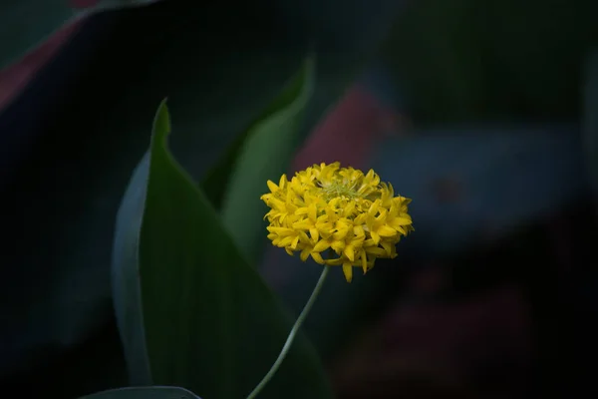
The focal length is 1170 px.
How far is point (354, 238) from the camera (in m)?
0.288
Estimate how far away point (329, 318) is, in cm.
49.9
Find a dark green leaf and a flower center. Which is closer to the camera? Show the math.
Dark green leaf: at (264, 162), depth ≈ 37.0 cm
Flower center: at (338, 190), depth ≈ 30.1 cm
Depths: 30.1 < 37.0
Answer: flower center
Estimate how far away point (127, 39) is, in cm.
42.7
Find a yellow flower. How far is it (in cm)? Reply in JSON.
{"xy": [337, 216], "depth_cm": 29.1}
